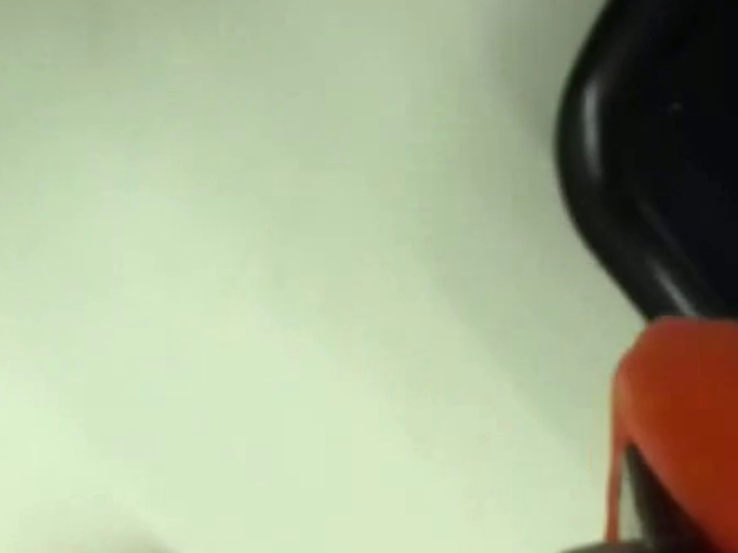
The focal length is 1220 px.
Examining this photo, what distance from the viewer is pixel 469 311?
27.6 cm

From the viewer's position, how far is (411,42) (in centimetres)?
26.7

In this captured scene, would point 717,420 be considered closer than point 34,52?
Yes

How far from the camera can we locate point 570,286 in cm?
27.7

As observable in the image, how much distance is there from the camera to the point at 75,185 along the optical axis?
26.8 centimetres

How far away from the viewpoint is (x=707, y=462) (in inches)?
5.56

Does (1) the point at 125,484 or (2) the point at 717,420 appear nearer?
(2) the point at 717,420

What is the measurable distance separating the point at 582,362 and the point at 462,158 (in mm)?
55

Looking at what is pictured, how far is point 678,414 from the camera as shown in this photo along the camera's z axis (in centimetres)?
14.8

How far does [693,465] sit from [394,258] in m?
0.139

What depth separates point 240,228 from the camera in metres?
0.271

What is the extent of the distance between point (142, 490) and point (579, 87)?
0.431ft

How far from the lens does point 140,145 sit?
267 millimetres

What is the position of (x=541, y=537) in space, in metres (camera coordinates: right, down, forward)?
(0.041, 0.062, 0.285)

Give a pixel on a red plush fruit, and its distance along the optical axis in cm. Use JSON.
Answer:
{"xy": [737, 409], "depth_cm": 14.7}

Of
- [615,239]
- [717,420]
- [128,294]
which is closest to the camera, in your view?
[717,420]

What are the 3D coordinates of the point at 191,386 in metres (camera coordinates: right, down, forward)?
(-0.039, 0.025, 0.275)

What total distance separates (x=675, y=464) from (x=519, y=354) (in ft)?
0.446
